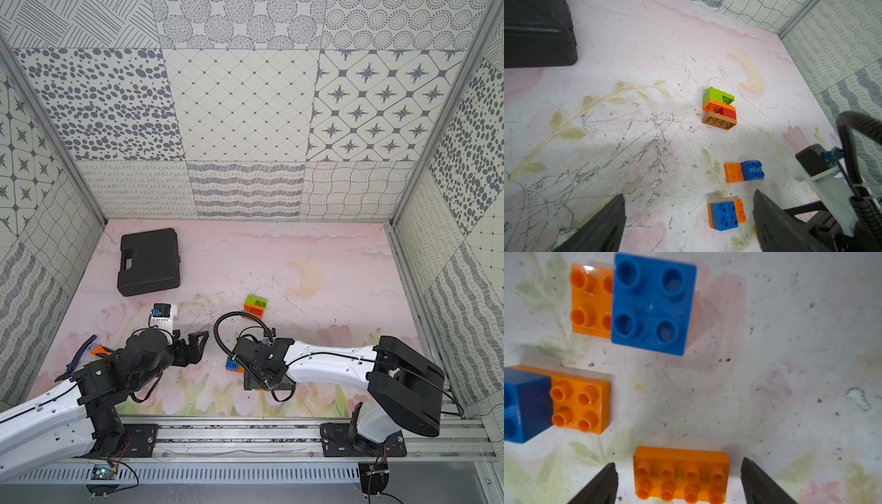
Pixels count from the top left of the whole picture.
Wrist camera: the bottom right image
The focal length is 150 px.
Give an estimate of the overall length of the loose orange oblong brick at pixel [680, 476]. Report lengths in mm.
Approximately 61mm
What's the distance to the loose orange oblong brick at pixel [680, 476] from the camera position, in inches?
Approximately 4.0in
